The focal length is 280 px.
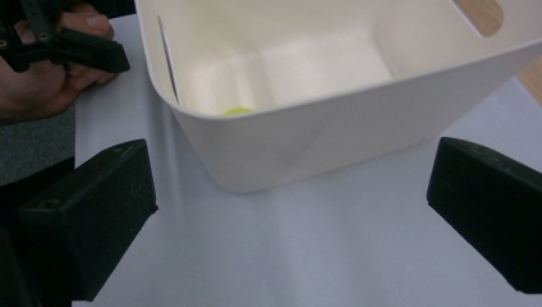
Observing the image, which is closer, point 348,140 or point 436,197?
point 436,197

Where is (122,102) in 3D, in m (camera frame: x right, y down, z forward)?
(-0.164, -0.055, 0.306)

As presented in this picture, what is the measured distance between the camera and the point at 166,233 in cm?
24.5

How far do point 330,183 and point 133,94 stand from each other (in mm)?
236

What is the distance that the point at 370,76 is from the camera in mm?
324

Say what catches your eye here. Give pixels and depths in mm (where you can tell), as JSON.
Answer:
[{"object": "ball", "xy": [237, 111]}, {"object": "bin", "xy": [332, 134], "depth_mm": 175}]

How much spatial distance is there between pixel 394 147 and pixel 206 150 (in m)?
0.177

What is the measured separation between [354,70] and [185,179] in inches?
8.88

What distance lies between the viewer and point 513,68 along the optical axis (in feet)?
0.551

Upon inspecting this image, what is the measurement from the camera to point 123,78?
1.052 ft

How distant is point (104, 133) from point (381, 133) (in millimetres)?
270

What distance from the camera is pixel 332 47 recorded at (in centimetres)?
34.0

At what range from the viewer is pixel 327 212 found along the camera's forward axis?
0.834 ft

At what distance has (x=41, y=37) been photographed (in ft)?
0.588

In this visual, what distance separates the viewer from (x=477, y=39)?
0.237 meters

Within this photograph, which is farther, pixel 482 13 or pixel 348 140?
pixel 482 13

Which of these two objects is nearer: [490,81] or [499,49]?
[490,81]

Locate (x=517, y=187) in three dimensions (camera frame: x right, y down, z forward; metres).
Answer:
(0.056, 0.008, 0.063)
